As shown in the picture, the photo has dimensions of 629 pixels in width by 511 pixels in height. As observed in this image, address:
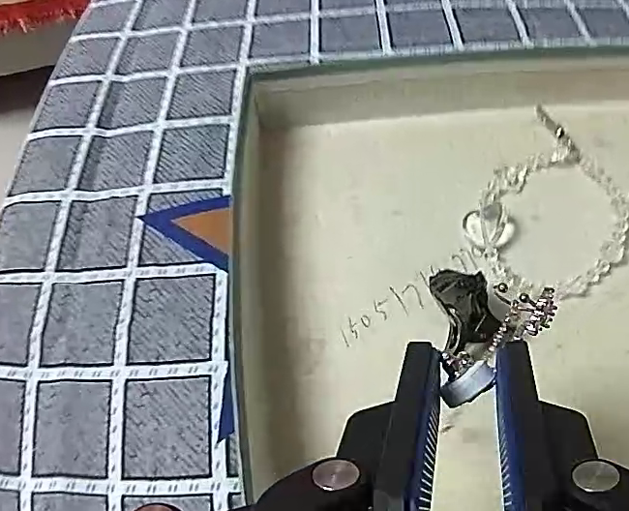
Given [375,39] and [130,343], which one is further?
[375,39]

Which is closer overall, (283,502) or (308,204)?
(283,502)

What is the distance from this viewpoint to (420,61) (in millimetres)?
251

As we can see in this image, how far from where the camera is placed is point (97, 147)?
28.4 cm

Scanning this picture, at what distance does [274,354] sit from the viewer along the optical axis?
0.208 m

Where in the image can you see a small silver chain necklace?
(520, 319)

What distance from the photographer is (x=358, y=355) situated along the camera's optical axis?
0.207 meters

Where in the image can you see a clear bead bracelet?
[583, 212]

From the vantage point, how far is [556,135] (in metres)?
0.248

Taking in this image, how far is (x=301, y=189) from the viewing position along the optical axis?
253 millimetres

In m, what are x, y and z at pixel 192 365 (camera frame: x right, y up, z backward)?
(-0.046, -0.040, -0.216)

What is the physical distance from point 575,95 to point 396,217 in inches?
4.47

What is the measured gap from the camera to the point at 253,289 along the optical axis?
0.695 feet

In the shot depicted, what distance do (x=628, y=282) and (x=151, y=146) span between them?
22.3 cm

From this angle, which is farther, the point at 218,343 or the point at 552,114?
the point at 552,114

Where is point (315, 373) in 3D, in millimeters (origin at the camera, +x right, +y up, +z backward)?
(0, -41, -206)

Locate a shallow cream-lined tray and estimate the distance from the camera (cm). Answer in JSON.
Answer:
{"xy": [260, 280], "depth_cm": 22.0}

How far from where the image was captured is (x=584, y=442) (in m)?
0.087

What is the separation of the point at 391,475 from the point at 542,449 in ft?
0.079

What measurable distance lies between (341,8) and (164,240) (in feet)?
0.597
